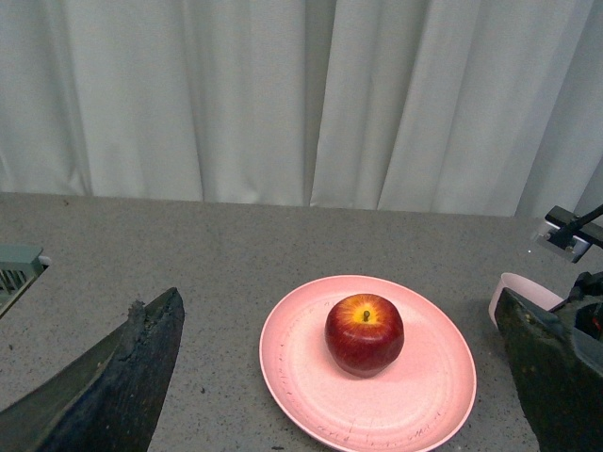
- plate (x, y): (x=433, y=386)
- depth at the pale curtain seen at (x=301, y=94): 23.5 in
